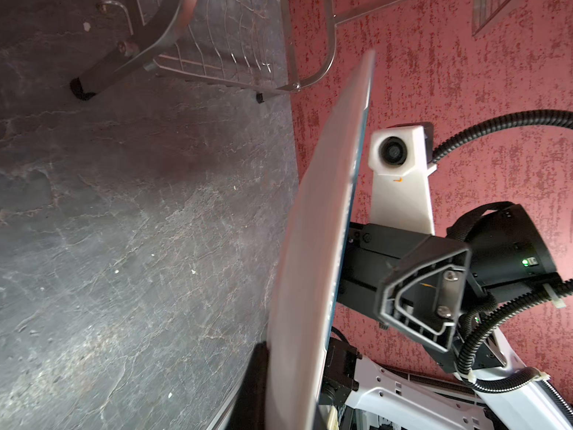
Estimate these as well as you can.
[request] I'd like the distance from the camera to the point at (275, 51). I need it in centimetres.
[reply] about 53.3 cm
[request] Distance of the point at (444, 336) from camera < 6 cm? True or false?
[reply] false
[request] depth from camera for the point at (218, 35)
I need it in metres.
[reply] about 0.364 m
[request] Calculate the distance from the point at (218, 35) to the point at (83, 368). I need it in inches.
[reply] about 16.1 in
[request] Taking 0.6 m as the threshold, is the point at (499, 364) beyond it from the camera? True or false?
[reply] false
